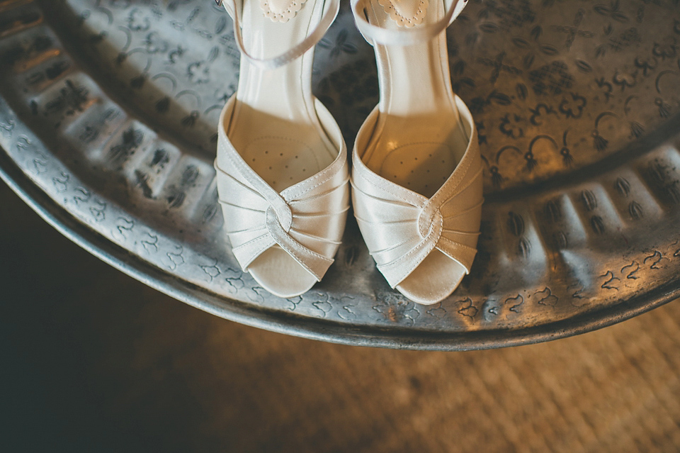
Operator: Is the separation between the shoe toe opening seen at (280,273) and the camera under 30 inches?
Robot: yes
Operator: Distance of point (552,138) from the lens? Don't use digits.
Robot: fourteen inches
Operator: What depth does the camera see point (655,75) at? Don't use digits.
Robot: fourteen inches
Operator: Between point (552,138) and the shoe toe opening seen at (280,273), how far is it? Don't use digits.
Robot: nine inches
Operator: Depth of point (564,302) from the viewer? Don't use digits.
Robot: thirteen inches
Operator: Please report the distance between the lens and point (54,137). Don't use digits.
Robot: fourteen inches
